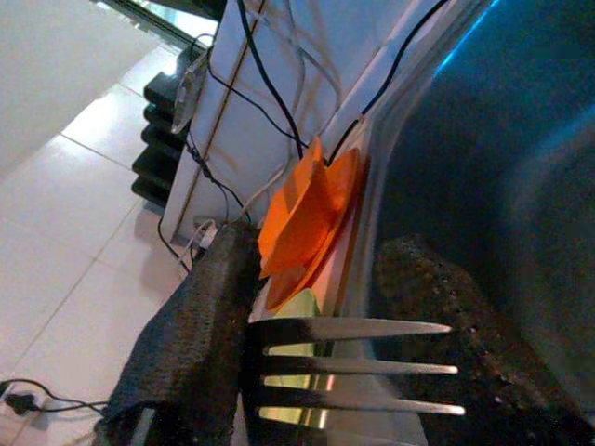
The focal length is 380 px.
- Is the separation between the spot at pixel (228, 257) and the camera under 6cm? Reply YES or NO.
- NO
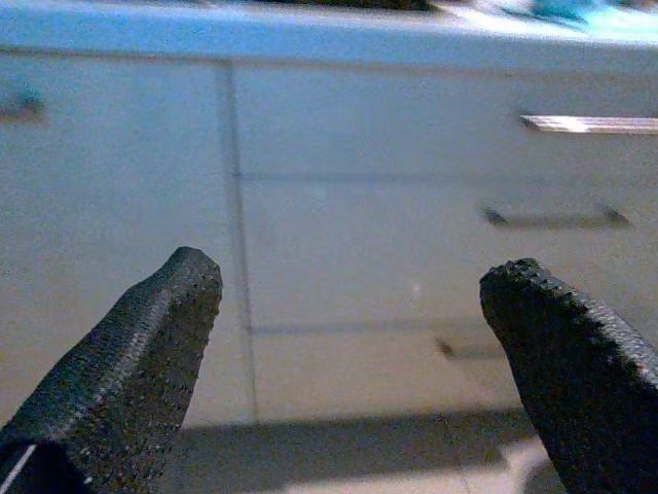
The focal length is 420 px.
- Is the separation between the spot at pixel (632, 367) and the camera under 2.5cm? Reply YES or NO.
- NO
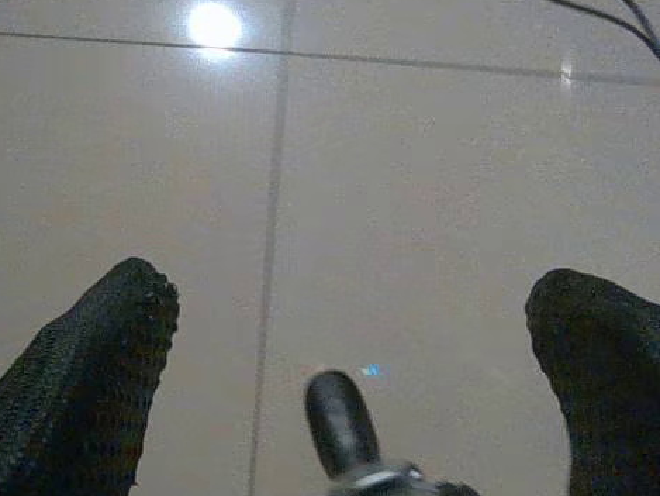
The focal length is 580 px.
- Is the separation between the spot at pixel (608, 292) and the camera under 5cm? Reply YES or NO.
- NO
